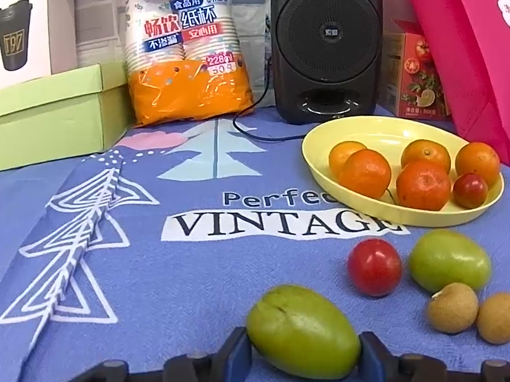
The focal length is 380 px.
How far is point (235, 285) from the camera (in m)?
0.204
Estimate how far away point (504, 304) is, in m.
0.168
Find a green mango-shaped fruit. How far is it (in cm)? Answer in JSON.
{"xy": [304, 331], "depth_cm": 13.2}
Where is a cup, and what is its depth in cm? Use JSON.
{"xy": [22, 33], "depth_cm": 29.0}
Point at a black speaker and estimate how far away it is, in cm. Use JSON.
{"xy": [324, 28], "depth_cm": 36.4}
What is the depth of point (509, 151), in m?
0.340
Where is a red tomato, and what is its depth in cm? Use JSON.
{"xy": [374, 266], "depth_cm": 19.6}
